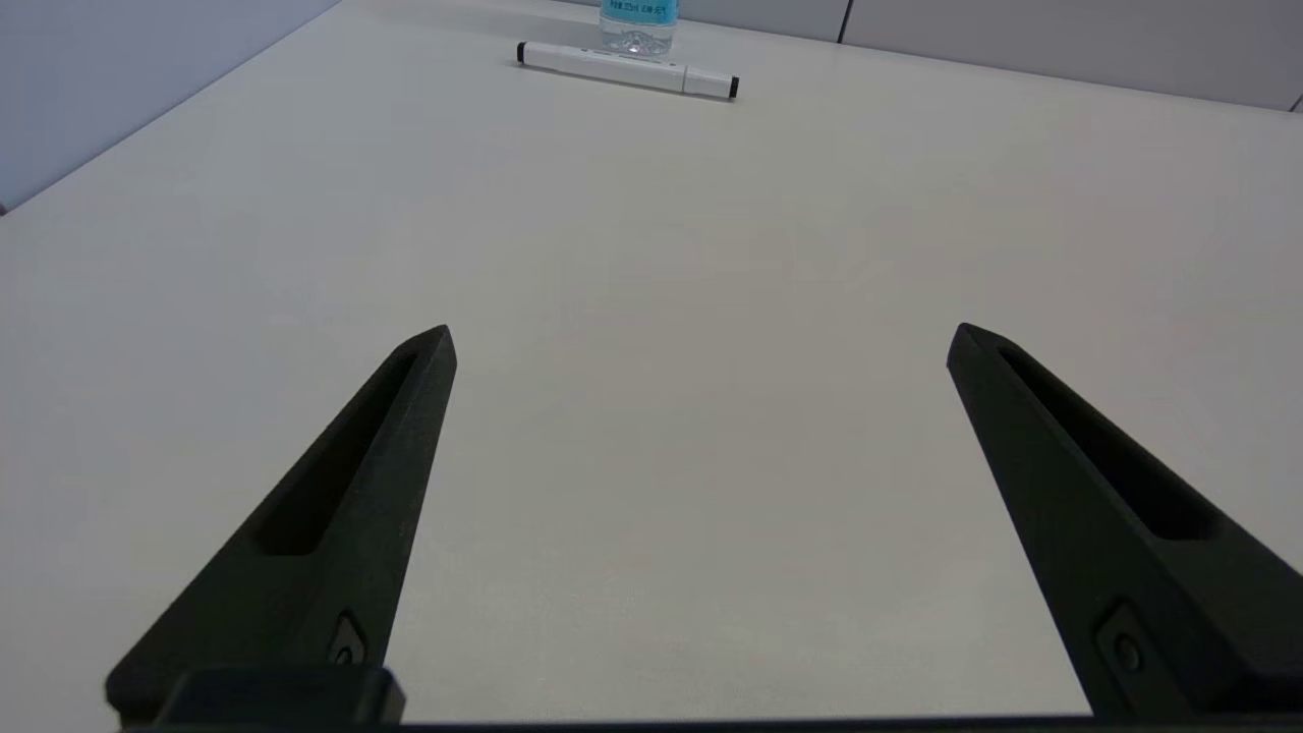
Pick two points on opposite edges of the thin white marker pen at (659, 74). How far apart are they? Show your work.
Physical size ≈ 15.3 cm
Edge pixels: (517, 50), (737, 88)
Size in the image = sqrt((737 - 517)^2 + (88 - 50)^2) = 223 px
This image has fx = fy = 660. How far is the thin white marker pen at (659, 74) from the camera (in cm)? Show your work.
Depth = focal length * physical size / size in the image = 660 * 15.3 / 223 = 45.3 cm
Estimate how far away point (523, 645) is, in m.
0.172
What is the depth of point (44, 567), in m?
0.174
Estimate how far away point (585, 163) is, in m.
0.365
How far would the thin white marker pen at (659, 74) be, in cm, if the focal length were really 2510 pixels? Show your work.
Depth = focal length * physical size / size in the image = 2510 * 15.3 / 223 = 172.2 cm
